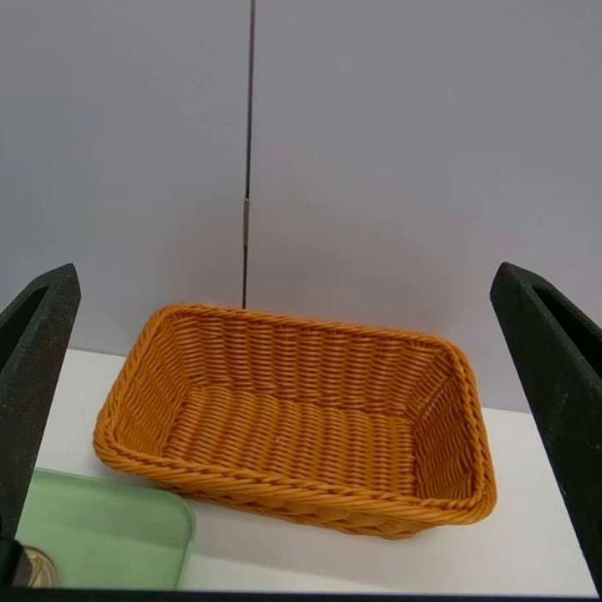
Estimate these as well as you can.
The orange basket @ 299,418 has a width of 182 mm.
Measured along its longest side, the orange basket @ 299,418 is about 301 mm.
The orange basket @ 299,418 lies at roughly 532 mm from the camera.
